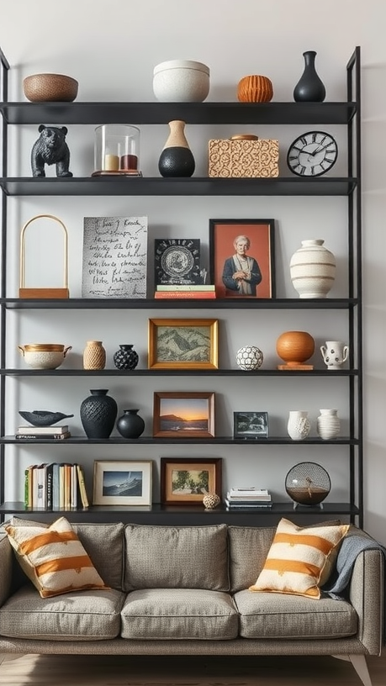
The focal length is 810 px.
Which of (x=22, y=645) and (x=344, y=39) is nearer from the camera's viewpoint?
(x=22, y=645)

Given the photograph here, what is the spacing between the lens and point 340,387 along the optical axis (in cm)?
411

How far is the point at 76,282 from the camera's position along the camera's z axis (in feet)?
13.5

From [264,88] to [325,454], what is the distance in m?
1.82

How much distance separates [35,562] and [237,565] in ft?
2.97

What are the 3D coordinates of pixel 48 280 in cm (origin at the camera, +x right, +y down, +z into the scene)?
(-73, -32, 410)

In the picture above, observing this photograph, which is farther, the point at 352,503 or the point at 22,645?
the point at 352,503

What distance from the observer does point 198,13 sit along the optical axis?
414cm

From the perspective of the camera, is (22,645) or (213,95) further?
(213,95)

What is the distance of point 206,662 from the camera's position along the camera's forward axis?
359 cm

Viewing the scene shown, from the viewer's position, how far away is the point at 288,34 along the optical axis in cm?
414

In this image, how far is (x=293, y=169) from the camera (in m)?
4.04

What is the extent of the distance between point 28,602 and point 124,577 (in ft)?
1.69

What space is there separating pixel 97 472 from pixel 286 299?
1252mm

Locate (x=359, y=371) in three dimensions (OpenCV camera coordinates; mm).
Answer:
(797, 135, 3902)

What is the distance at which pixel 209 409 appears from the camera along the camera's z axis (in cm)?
404

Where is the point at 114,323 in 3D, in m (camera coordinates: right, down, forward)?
(-0.40, -0.10, 4.10)

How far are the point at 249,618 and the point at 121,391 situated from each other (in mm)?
1356

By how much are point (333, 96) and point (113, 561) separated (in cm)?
253

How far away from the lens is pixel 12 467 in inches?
160

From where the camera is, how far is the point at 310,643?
324cm
